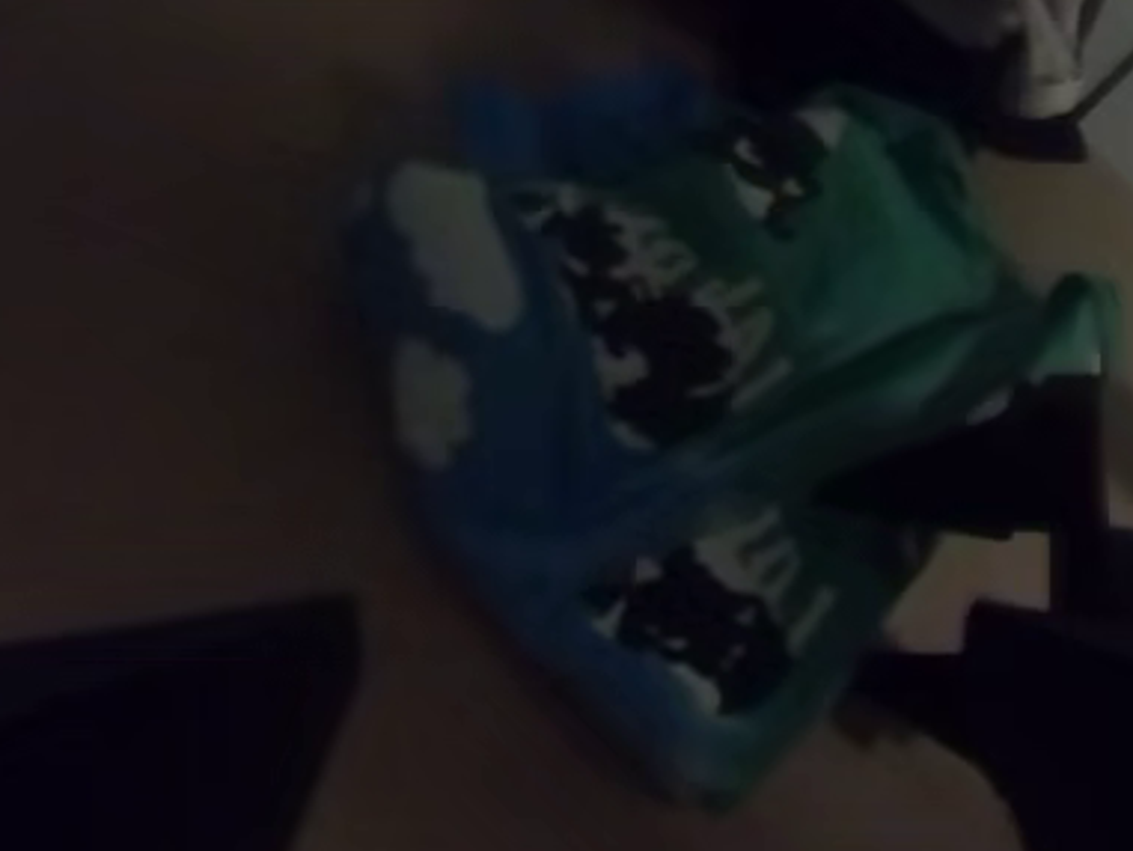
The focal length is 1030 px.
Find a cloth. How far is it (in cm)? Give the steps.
Position in the image: (694, 302)
Endpoints: (461, 115), (913, 567)
Apparent size = √((913 - 461)² + (567 - 115)²) = 639 px
Real size ≈ 24.3 cm
Distance from the camera = focal length × real size / apparent size = 1030 × 24.3 / 639 = 39.2 cm
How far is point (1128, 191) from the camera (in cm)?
73.7
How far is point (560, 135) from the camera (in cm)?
39.9
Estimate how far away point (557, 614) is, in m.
0.320
